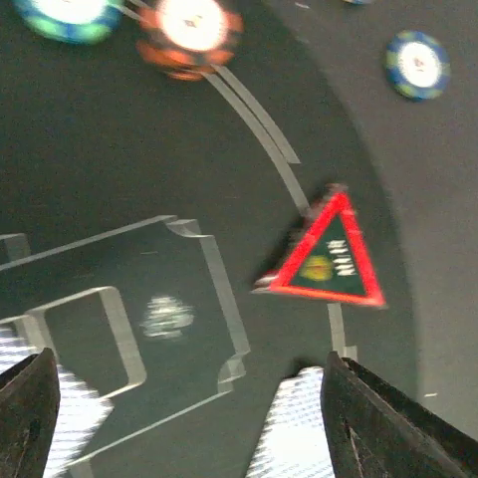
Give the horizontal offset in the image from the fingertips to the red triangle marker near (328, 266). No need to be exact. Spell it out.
Right: seven centimetres
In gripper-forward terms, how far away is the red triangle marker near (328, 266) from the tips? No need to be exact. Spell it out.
Nine centimetres
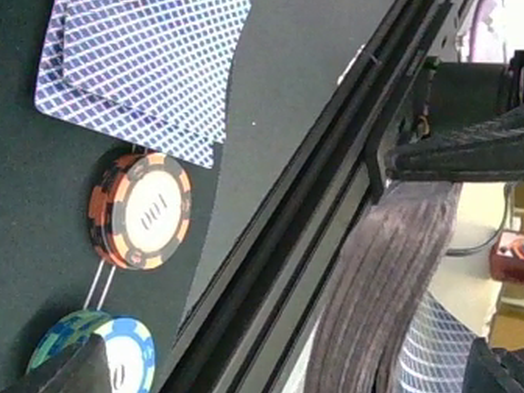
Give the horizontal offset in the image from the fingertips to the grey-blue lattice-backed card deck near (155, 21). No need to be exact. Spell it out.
Left: five centimetres
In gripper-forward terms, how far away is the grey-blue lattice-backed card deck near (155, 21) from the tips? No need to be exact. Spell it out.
Fourteen centimetres
